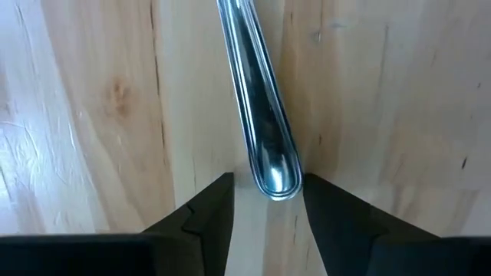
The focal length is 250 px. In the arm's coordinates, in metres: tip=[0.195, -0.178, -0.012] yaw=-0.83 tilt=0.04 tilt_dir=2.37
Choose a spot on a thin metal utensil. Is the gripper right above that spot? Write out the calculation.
Thin metal utensil: at (273, 156)
Spot straight below the gripper: (270, 183)
Error right in the image ≈ 0.000 m
Error up in the image ≈ 0.021 m
Image right, in the arm's axes = (cos(yaw), sin(yaw)) = (cos(-0.83), sin(-0.83)) = (0.675, -0.738)
Image up, in the arm's axes = (-sin(yaw), cos(yaw)) = (0.738, 0.675)
Move = error right · image right + error up · image up = 0.000 · (0.675, -0.738) + 0.021 · (0.738, 0.675) = (0.015, 0.014) m
New position = tip + move = (0.195, -0.178) + (0.015, 0.014) = (0.210, -0.164) m
Distance to move = √(0.015² + 0.014²) = 0.021 m
Lined up (within 0.02 m)? 0.021 ≥ 0.02, so no
